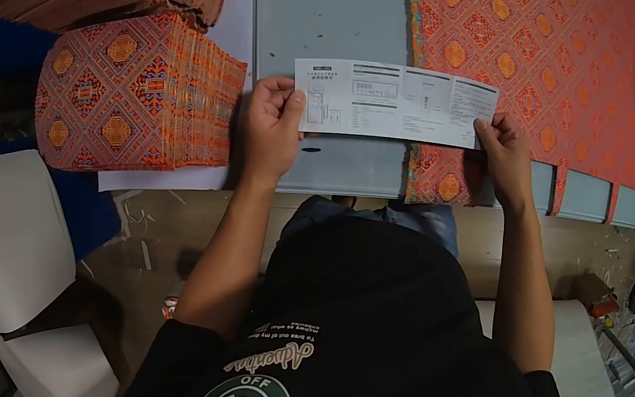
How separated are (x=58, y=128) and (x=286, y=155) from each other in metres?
0.294

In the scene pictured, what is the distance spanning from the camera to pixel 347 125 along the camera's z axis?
0.399 m

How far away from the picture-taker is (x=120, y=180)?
1.595ft

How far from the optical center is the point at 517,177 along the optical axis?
1.167 ft

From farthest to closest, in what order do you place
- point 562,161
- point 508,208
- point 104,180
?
1. point 104,180
2. point 562,161
3. point 508,208

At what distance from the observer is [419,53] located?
0.404 metres

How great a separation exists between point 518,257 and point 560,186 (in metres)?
0.203

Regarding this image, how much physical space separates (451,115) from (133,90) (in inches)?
15.57

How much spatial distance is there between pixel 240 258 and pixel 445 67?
398mm

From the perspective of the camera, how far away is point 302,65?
0.366 m

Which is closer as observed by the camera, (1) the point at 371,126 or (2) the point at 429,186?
(1) the point at 371,126

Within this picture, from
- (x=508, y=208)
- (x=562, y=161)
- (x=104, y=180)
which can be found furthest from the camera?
(x=104, y=180)

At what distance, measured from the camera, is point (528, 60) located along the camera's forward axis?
0.389m

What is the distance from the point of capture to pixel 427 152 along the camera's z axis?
434 millimetres

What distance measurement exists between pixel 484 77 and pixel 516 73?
0.221 feet

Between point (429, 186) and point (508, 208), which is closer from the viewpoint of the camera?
point (508, 208)

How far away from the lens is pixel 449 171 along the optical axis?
1.429ft

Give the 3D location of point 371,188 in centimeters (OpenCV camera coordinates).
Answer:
(8.2, -1.7, 46.7)

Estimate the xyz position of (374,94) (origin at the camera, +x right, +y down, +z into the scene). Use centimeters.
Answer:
(7.8, -13.8, 39.1)

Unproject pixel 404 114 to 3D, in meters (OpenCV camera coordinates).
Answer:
(0.119, -0.114, 0.401)

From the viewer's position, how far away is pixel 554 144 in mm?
410

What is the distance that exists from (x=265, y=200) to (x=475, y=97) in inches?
12.82
